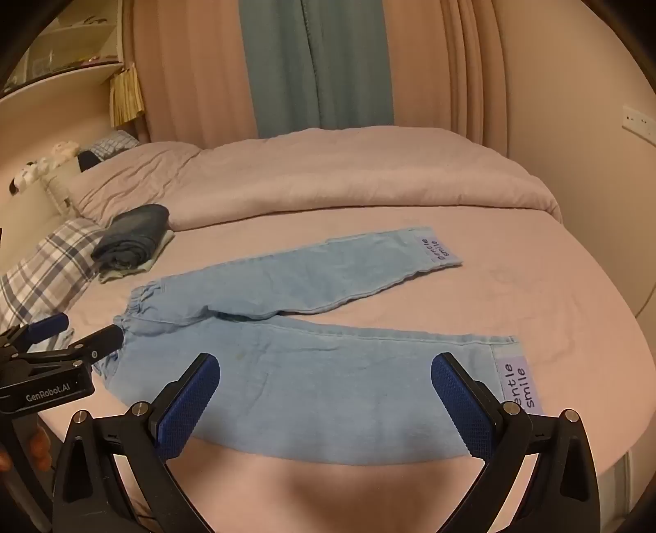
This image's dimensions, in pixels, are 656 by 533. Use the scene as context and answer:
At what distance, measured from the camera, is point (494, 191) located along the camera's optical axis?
0.541 metres

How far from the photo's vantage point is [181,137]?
3.942ft

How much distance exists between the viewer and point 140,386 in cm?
27.6

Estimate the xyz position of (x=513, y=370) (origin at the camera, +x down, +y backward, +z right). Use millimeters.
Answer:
(112, -235, 229)

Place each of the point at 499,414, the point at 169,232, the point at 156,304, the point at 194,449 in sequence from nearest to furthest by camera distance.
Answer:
the point at 499,414 < the point at 194,449 < the point at 156,304 < the point at 169,232

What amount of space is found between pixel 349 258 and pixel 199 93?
4.708 feet

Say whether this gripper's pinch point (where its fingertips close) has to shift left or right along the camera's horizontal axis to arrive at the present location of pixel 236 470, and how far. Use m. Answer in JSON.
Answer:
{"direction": "left", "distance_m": 0.096}

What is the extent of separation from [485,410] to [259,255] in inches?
19.27

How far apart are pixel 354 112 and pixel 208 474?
1.437m

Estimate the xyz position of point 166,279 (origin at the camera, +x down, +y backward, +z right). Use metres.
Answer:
(-0.001, -0.473, -0.351)

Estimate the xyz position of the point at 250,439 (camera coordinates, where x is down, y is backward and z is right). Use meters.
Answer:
(0.172, -0.226, -0.083)

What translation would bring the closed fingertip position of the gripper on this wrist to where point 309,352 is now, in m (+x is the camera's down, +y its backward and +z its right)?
(0.055, -0.185, -0.024)

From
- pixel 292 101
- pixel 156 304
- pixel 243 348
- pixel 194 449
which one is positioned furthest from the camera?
pixel 292 101

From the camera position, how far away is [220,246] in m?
0.567

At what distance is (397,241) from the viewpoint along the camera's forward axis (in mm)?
475

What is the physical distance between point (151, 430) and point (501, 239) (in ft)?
1.966

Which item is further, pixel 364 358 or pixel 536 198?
pixel 536 198

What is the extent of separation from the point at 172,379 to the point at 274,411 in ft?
0.536

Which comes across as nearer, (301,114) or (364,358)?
(364,358)

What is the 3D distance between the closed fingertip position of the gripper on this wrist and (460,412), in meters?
0.073

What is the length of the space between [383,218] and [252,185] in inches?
14.06

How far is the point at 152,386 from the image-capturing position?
278 mm

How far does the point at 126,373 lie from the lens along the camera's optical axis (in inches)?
11.49

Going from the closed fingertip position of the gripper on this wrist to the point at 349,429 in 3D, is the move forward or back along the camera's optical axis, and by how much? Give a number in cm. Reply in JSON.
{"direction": "forward", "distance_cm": 9.9}

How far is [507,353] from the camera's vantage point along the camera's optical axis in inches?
10.07

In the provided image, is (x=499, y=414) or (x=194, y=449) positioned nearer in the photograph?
(x=499, y=414)

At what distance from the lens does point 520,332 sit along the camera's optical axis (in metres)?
0.276
